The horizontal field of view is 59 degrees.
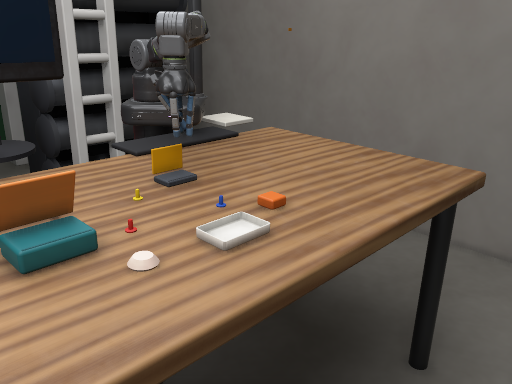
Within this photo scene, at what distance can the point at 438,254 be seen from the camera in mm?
1455

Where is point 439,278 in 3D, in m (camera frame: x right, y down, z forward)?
(0.596, 0.281, 1.484)

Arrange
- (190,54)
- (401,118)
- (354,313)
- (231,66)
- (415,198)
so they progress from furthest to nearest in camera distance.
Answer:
(231,66)
(401,118)
(354,313)
(190,54)
(415,198)

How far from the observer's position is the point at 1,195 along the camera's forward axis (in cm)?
77.0

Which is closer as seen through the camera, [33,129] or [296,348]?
[296,348]

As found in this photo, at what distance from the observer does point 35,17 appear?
4.716 ft

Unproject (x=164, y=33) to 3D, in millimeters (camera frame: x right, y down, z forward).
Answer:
(-222, -385, 1110)

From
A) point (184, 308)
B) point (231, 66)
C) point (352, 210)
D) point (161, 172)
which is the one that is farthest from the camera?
point (231, 66)

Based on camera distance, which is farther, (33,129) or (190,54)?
(33,129)

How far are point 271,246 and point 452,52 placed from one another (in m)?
1.931

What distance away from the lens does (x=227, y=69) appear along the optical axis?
138.69 inches

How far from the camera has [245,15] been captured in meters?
3.267

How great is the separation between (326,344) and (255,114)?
2.071m

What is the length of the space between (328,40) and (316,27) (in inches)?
4.88

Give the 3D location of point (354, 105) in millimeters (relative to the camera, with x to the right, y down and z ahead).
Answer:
(606, -532, 2811)

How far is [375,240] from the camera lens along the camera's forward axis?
956 mm

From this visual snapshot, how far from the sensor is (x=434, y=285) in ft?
4.894

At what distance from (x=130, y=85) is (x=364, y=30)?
4.838ft

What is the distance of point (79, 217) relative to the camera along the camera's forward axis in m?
1.001

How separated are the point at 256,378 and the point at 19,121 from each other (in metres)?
3.134

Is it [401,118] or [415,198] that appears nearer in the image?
[415,198]

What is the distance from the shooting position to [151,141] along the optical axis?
1598 mm

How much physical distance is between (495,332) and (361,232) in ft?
4.014
